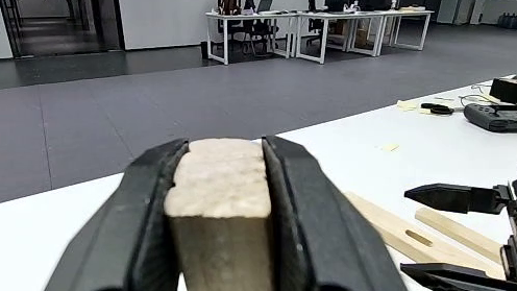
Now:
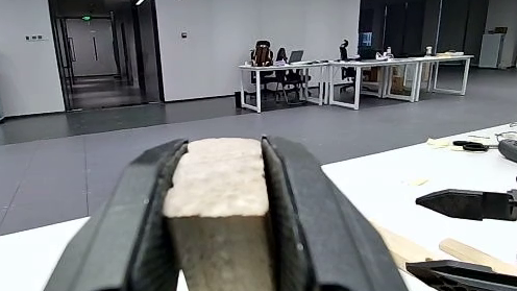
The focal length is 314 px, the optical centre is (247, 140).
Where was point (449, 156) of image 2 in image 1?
[419, 121]
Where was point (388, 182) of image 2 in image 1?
[362, 147]
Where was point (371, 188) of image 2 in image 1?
[348, 153]
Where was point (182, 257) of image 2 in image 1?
on the gripper
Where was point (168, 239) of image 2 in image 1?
on the gripper
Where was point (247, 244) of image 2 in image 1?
on the gripper
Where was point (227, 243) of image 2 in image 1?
on the gripper
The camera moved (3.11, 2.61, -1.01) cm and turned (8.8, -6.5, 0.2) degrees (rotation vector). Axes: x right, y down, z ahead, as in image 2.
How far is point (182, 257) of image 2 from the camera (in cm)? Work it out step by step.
In image 1: it moves with the camera, so can't triangulate
Depth ≈ 7.2 cm
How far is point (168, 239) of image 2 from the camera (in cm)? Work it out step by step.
In image 1: it moves with the camera, so can't triangulate
Depth ≈ 7.0 cm
